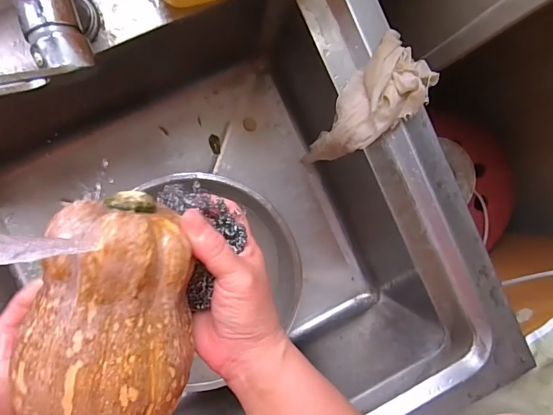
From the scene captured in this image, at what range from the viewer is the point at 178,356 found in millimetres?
244

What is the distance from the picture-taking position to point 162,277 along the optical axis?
0.233 metres

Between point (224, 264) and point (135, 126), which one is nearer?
point (224, 264)

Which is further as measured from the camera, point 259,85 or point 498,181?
point 498,181

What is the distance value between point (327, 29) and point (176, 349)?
0.322m

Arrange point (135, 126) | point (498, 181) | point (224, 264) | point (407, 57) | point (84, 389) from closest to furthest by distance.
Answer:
point (84, 389) → point (224, 264) → point (407, 57) → point (135, 126) → point (498, 181)

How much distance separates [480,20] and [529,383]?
16.98 inches

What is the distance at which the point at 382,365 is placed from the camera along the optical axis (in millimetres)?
453

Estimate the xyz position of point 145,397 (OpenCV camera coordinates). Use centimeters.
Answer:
(-7.5, 10.8, 22.7)

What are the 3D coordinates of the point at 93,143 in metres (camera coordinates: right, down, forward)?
(-0.256, -0.089, 0.555)

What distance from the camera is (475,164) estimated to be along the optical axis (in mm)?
803

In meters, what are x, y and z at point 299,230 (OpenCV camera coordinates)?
(0.035, 0.036, 0.612)

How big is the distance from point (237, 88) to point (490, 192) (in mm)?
565

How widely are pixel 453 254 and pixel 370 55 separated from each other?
0.716ft

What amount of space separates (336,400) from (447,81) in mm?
726

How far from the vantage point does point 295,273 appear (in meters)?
0.530

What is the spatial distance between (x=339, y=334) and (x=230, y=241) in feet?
1.098

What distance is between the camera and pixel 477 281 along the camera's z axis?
16.09 inches

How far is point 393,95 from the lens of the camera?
0.373m

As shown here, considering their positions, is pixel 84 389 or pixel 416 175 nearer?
pixel 84 389

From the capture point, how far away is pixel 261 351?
26.9 cm

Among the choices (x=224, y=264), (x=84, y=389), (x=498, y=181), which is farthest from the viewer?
(x=498, y=181)

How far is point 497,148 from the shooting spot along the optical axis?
792 millimetres
